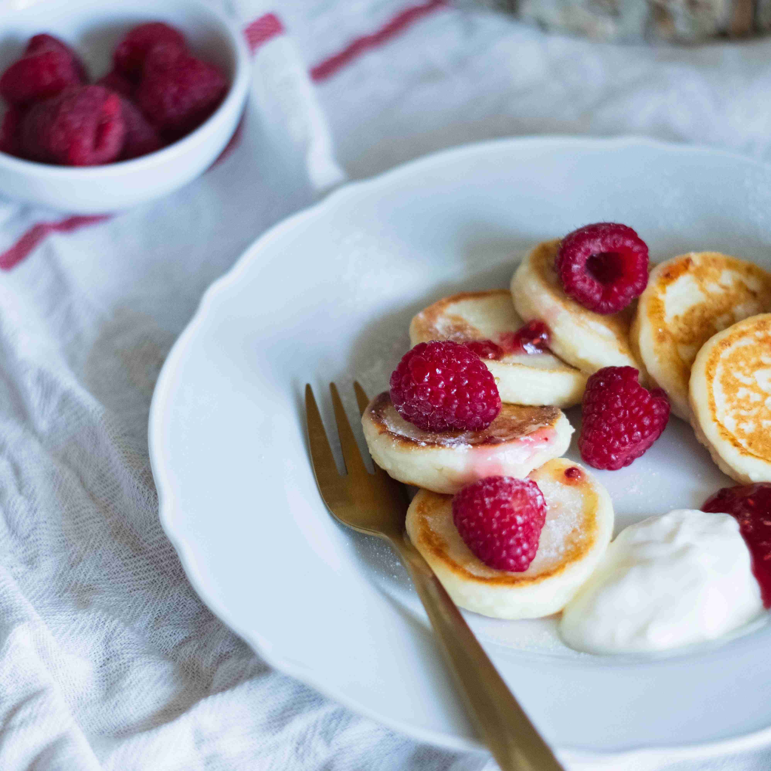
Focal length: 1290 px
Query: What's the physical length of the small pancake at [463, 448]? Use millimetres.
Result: About 45 millimetres
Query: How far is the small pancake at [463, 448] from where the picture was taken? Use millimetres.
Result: About 284 millimetres
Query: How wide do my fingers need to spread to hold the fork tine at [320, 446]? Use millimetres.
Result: About 4 millimetres
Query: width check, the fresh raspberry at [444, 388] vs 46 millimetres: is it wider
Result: No
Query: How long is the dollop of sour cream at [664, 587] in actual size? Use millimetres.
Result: About 43 millimetres
